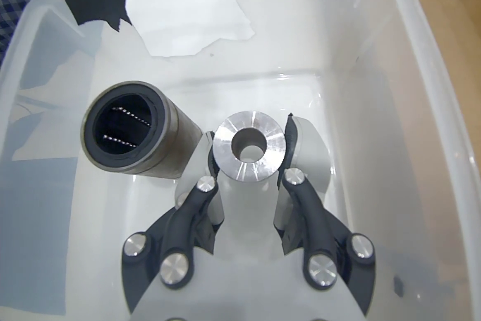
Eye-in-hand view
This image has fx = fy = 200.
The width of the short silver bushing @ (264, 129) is 4 centimetres.
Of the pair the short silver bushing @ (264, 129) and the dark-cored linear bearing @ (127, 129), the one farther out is the dark-cored linear bearing.
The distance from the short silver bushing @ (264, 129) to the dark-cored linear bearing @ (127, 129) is 9 centimetres.
